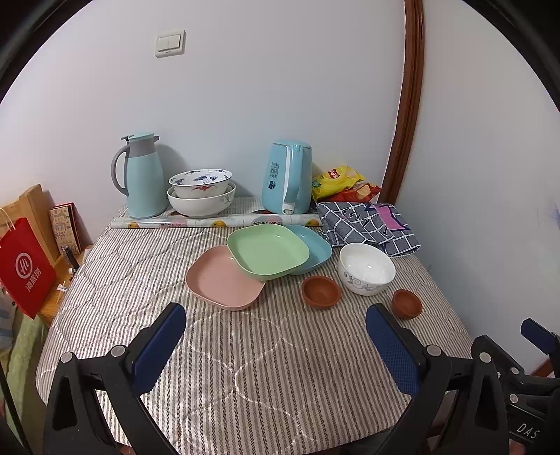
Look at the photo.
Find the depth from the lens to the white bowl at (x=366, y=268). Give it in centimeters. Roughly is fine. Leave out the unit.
43
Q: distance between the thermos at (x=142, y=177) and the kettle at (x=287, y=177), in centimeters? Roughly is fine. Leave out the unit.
39
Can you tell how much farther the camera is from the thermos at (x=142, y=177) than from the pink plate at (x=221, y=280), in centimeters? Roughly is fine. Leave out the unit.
8
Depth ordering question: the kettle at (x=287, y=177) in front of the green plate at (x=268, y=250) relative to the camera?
No
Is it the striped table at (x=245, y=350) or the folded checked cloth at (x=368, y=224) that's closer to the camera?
striped table
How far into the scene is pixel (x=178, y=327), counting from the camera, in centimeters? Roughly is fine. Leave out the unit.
10
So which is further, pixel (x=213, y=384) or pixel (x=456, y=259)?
pixel (x=456, y=259)
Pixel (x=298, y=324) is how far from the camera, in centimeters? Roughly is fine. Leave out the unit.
34
